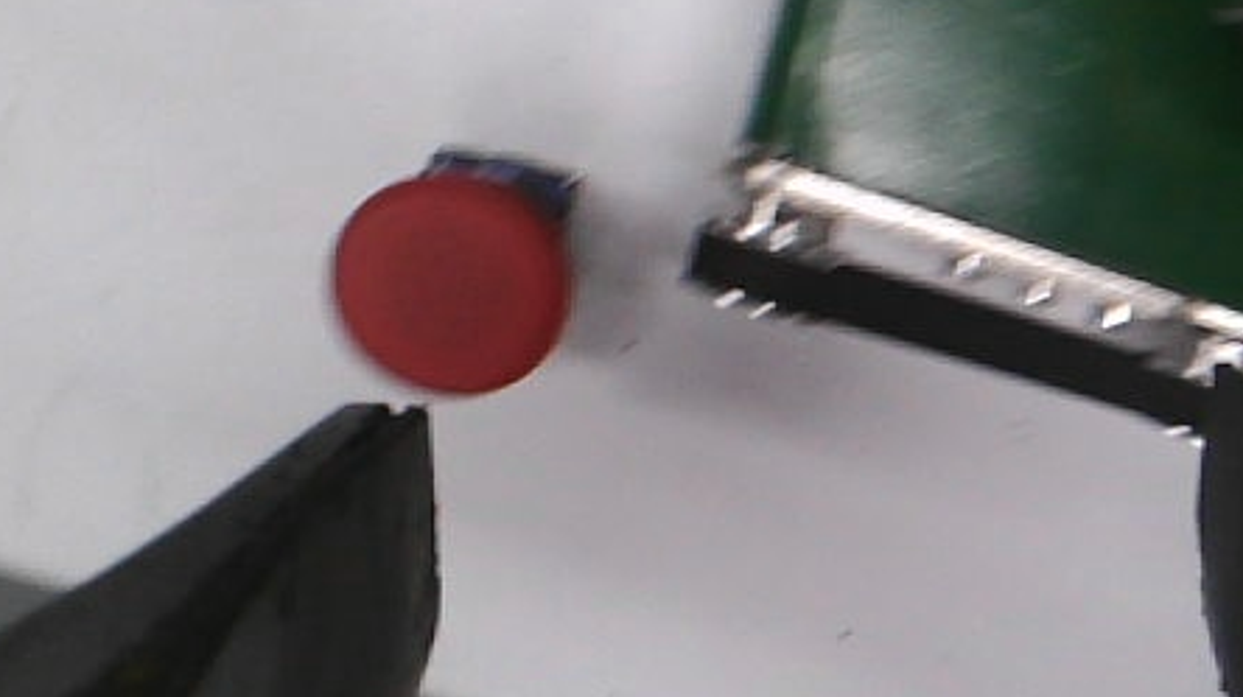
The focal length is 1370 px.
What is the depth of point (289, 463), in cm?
10.0
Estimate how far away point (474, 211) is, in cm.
22.3
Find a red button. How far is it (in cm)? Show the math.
Pixel: (452, 267)
Edges: (334, 284), (569, 284)
Size in the image = 569 - 334 = 235 px
Real size ≈ 3.7 cm
Depth = focal length * real size / size in the image = 1370 * 3.7 / 235 = 21.6 cm
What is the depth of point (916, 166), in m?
0.23
